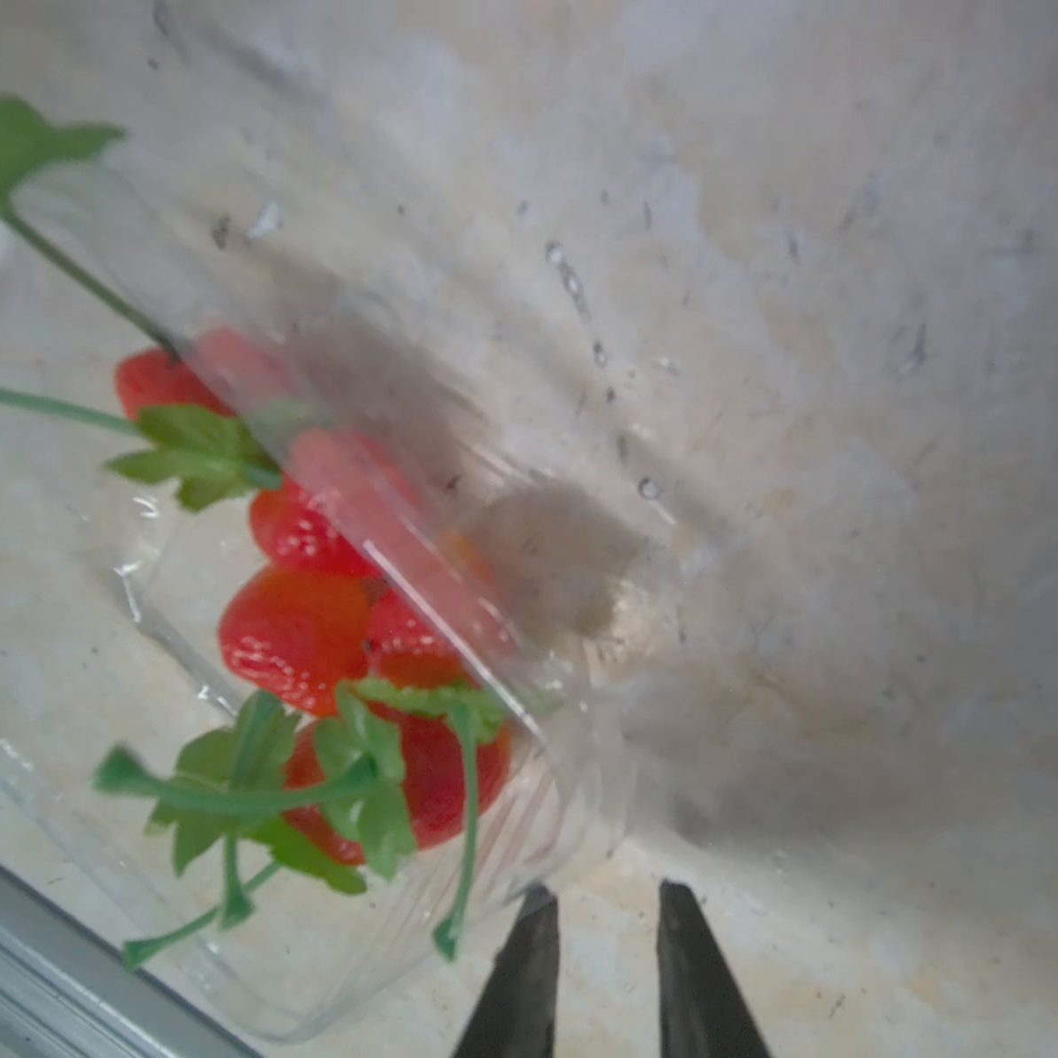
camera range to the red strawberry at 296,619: 89 millimetres
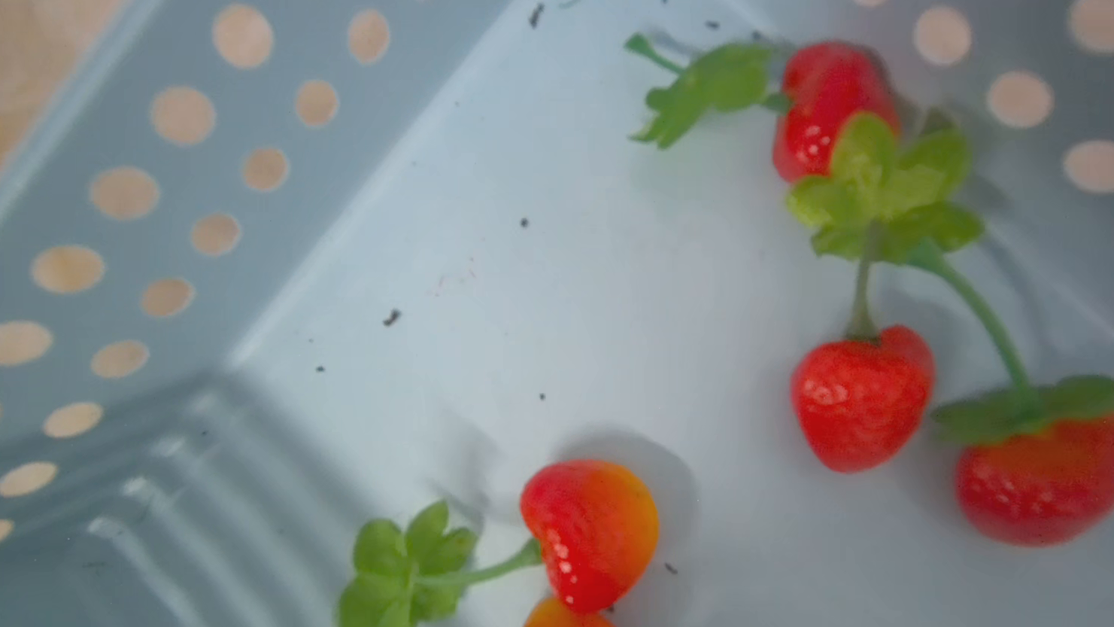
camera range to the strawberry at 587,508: 91 millimetres
